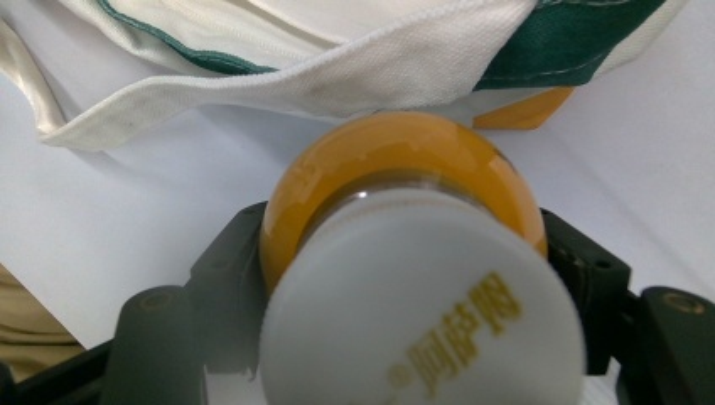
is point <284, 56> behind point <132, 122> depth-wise No.
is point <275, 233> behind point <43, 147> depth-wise No.
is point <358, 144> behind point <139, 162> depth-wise No.
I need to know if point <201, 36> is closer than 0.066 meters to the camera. No.
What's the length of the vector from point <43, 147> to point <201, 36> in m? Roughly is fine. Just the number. 0.18
